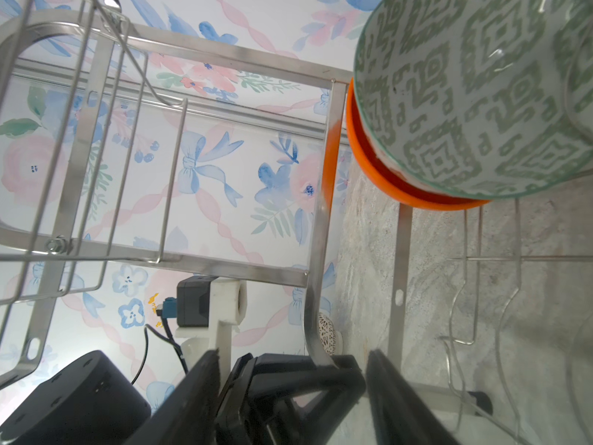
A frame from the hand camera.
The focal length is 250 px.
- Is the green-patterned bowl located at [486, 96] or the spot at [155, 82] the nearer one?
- Looks like the green-patterned bowl located at [486, 96].
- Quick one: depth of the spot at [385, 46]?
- The depth is 138 millimeters.
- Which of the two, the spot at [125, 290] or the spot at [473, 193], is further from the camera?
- The spot at [125, 290] is further.
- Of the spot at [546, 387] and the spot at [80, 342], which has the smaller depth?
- Going with the spot at [546, 387].
